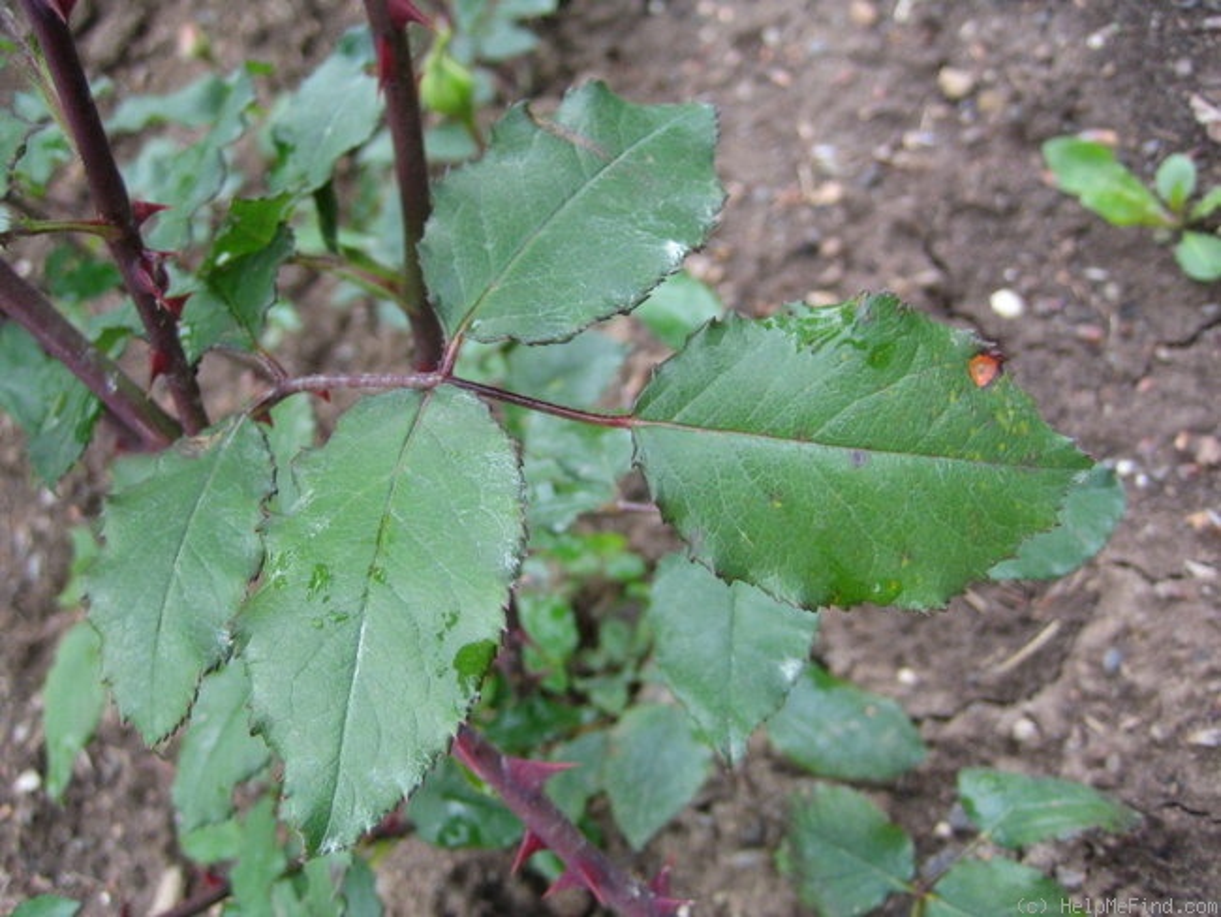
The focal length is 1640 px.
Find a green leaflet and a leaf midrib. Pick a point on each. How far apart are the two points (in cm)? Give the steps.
Green leaflet: pixel (382, 604), depth ≈ 17.7 cm
Leaf midrib: pixel (365, 607), depth ≈ 17.7 cm
Difference across the image ≈ 0.2 cm
Depth difference = 17.7 − 17.7 = 0.0 cm
Straight-line distance = √(difference across the image² + depth difference²) = √(0.2² + 0.0²) = 0.2 cm
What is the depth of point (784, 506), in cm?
18.3
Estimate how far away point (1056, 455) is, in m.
0.182
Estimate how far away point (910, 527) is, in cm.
18.1
